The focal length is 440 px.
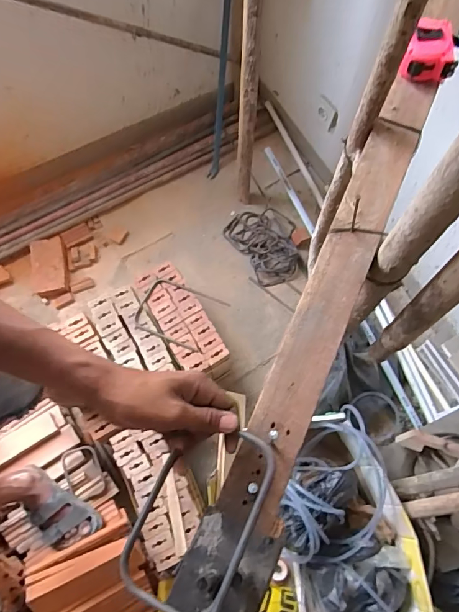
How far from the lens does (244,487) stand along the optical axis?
0.42 m

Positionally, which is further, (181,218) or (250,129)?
(181,218)

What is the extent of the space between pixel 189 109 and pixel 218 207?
39.8cm

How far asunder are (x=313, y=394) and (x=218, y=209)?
51.21 inches

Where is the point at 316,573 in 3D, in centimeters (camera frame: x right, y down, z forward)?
(22.1, 67.9, 105.9)

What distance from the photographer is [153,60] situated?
4.659 feet

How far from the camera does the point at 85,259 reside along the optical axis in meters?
1.56

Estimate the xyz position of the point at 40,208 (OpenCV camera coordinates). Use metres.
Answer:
(-0.650, -0.334, 1.583)

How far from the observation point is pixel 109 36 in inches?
49.92

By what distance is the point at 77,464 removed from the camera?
44.88 inches

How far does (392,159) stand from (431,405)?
1.03 metres

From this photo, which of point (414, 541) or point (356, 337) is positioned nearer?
point (414, 541)

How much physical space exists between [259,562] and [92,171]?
152.6 cm

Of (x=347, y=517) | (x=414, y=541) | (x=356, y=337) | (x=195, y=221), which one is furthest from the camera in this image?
(x=195, y=221)

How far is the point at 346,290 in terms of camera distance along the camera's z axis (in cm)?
47.7

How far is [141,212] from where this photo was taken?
1.63m

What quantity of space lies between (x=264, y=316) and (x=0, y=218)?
3.150 ft

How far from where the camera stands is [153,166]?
167.7 centimetres

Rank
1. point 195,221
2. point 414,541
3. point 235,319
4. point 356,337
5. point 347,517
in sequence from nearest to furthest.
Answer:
point 414,541 → point 347,517 → point 356,337 → point 235,319 → point 195,221

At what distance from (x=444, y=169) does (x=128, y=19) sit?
1240mm

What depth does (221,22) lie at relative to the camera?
54.36 inches

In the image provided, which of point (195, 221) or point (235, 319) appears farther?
point (195, 221)

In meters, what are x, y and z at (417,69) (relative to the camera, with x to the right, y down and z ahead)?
(0.236, -0.294, 0.551)
